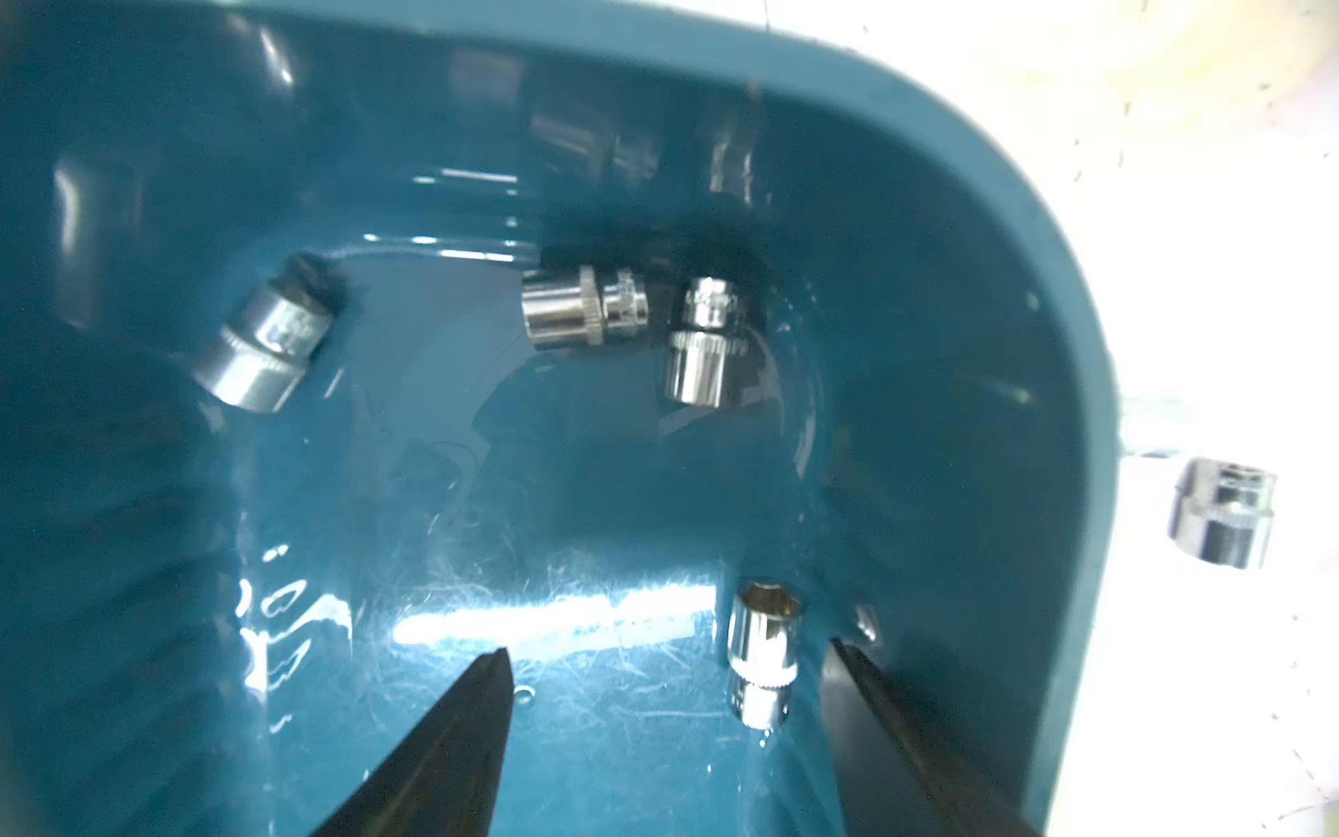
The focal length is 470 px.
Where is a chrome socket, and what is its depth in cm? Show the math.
Pixel: (764, 612)
Opposite edges: (727, 654), (797, 658)
Span in the image = sqrt((797 - 727)^2 + (658 - 654)^2) = 70 px
Actual span: about 1.7 cm
Distance = focal length * actual span / span in the image = 470 * 1.7 / 70 = 11.4 cm
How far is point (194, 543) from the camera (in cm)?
10.4
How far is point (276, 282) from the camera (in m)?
0.095
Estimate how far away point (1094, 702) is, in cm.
14.8
